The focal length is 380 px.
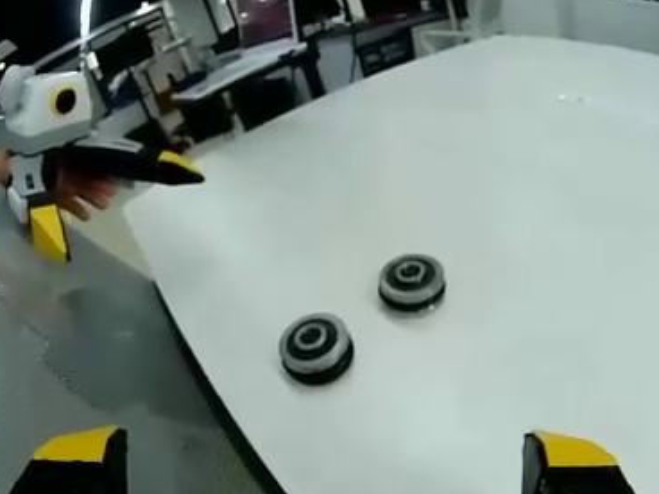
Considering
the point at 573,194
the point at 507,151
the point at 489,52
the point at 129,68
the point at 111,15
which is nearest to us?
the point at 573,194

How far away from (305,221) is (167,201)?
0.267m

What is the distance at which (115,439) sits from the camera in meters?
0.090

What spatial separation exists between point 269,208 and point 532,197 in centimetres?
26.3

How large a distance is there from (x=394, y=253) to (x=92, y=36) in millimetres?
6010

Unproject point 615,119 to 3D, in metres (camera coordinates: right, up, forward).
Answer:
(0.378, 0.169, 0.375)

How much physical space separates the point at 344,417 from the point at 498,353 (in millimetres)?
92

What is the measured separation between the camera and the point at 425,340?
0.702 feet

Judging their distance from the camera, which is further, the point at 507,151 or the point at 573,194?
the point at 507,151

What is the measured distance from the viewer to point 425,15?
6.682 ft

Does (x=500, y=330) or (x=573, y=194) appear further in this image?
(x=573, y=194)

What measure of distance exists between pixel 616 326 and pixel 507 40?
1053 mm

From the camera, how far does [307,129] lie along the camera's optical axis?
0.587 m

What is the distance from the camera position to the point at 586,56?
65.5cm

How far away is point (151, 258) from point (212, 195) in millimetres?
124

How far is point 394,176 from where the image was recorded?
0.385m

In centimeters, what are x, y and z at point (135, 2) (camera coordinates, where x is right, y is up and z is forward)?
(-277.2, 351.7, 407.4)

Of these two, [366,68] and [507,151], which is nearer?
[507,151]

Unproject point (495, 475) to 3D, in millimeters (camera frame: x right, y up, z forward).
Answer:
(76, -104, 138)

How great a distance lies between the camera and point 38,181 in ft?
0.730

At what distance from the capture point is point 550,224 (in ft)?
0.856

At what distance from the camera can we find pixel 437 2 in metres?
2.072

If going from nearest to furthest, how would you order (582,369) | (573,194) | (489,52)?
(582,369)
(573,194)
(489,52)
